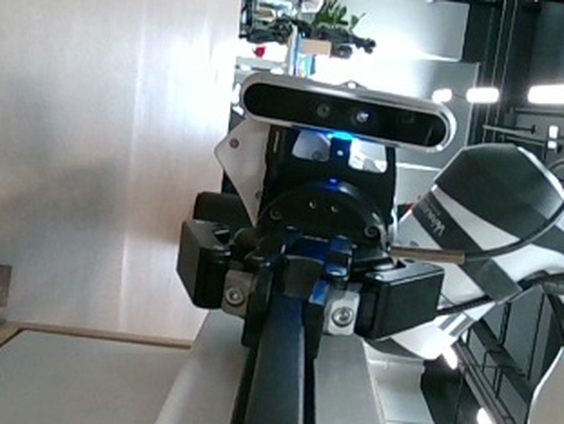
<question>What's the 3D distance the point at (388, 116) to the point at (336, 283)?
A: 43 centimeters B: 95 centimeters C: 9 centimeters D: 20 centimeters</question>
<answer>C</answer>
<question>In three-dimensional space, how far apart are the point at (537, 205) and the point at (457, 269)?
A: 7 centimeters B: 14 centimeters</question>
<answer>A</answer>
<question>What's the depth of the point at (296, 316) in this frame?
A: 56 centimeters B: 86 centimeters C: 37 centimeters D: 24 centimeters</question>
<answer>D</answer>
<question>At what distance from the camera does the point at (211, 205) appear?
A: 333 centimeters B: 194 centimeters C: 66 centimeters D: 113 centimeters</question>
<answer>D</answer>
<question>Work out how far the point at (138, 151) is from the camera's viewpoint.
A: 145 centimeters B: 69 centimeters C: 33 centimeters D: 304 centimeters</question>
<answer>B</answer>
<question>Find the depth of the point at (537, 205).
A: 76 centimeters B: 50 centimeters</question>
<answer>B</answer>
